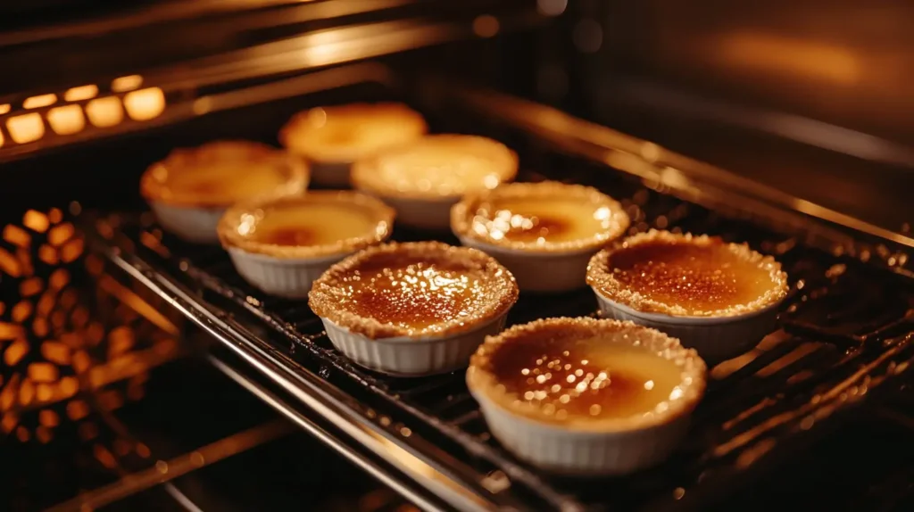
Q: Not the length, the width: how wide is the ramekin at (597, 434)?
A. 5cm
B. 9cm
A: B.
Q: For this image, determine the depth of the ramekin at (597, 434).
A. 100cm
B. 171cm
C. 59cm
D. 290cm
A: C.
